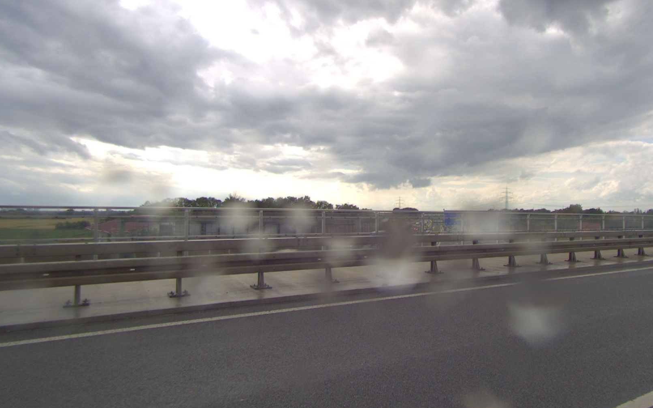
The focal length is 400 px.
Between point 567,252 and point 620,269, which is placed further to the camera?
point 567,252

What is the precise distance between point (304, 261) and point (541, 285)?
4.60 metres

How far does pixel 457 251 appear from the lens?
879cm

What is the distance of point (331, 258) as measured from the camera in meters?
7.25

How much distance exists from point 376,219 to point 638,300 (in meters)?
6.81

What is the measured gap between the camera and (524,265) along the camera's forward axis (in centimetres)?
943

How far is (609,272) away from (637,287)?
1852mm

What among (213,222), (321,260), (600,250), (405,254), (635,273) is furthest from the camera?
(213,222)

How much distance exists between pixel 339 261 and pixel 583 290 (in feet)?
14.6

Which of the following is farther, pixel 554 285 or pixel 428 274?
pixel 428 274

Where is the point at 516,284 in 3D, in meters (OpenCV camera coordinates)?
(3.69, 1.50, 7.59)

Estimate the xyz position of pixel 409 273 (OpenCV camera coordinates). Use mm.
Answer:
(1734, 1376, 8198)

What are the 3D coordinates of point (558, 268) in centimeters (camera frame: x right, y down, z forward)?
(564, 151, 947)

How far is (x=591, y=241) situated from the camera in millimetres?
11415

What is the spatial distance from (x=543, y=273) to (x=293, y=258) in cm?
591

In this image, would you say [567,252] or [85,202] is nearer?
[85,202]

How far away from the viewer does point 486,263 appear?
9647mm

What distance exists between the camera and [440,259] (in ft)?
33.7

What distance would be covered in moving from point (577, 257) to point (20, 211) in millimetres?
13514

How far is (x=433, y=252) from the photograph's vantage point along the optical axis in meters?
8.38

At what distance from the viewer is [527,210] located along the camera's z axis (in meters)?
15.3

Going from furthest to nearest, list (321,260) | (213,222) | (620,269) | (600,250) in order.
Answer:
1. (213,222)
2. (600,250)
3. (620,269)
4. (321,260)

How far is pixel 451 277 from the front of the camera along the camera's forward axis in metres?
8.00
